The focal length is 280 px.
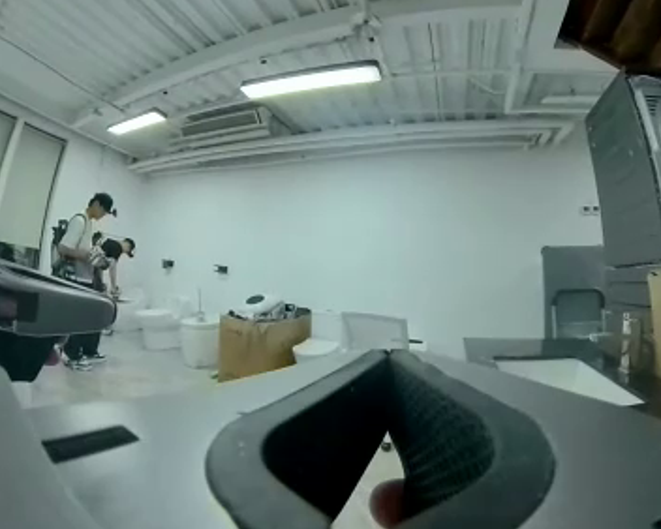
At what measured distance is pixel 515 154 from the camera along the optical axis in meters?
2.438

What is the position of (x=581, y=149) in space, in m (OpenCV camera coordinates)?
(2.646, -1.149, 2.123)

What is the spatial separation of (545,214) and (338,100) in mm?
2491

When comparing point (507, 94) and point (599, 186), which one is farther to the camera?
point (507, 94)

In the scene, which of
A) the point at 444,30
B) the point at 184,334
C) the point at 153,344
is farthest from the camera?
the point at 153,344

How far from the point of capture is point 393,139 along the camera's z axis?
2688 mm

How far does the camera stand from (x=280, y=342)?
9.119ft

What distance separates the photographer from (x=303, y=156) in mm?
3422

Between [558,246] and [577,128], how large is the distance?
1.451 metres

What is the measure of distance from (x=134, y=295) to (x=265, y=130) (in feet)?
10.308

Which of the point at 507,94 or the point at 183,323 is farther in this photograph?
the point at 183,323

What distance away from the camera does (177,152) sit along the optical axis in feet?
13.001

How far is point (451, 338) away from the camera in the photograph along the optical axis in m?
2.666

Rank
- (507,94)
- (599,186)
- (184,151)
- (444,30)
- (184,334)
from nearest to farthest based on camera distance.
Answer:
(599,186)
(444,30)
(507,94)
(184,334)
(184,151)

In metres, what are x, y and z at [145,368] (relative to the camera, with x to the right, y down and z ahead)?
(-1.891, 1.097, 2.762)

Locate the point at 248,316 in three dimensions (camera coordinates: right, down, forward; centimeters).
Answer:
(-75.5, 48.3, 269.3)

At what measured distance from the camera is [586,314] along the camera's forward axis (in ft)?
6.353

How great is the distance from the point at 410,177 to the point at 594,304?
2261mm

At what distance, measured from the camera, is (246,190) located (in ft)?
12.449

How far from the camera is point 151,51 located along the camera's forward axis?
6.876ft

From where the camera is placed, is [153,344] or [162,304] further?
[162,304]

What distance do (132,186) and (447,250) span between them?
202.80 inches

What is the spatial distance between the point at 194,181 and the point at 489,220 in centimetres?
420.9
